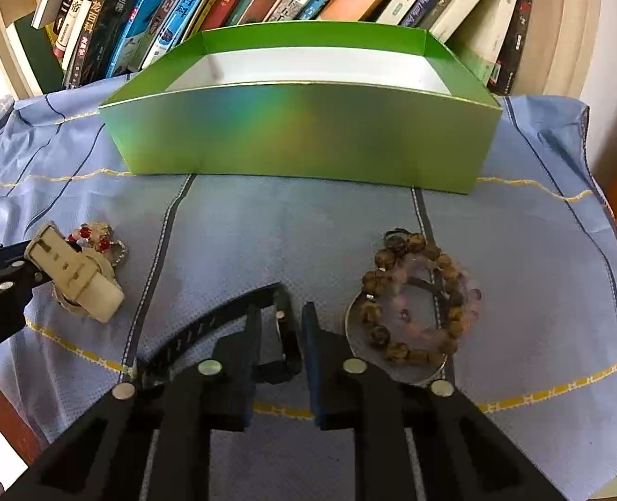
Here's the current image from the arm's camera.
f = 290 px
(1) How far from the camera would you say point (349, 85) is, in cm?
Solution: 13.3 cm.
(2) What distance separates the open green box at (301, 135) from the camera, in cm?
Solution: It's 16.5 cm away.
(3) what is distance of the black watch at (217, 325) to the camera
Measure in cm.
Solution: Depth: 13.7 cm.
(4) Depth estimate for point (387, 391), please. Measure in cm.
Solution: I'd estimate 6.8 cm.
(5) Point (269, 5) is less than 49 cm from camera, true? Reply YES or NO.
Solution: YES.
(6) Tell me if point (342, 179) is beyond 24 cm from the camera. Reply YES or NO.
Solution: NO.
